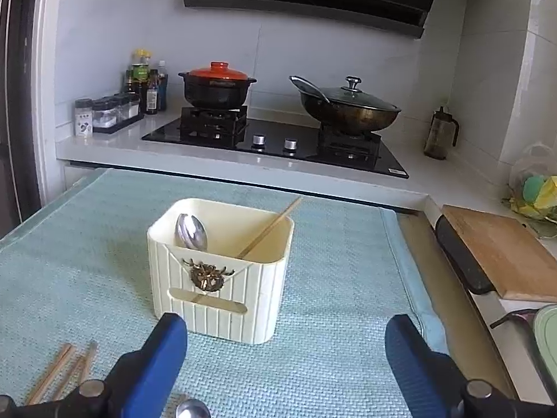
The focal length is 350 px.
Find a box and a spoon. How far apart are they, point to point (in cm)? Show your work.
Box: pixel (225, 295), depth: about 38.6 cm
Spoon: pixel (193, 417), depth: about 29.8 cm
Difference across the image: about 11.0 cm
Depth difference = 38.6 - 29.8 = 8.8 cm
Distance = sqrt(difference across the image^2 + depth difference^2) = sqrt(11.0^2 + 8.8^2) = 14.1 cm
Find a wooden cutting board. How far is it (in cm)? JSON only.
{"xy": [520, 267], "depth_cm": 50.8}
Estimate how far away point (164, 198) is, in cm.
74.2
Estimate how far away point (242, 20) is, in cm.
118.2
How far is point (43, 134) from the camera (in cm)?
77.3
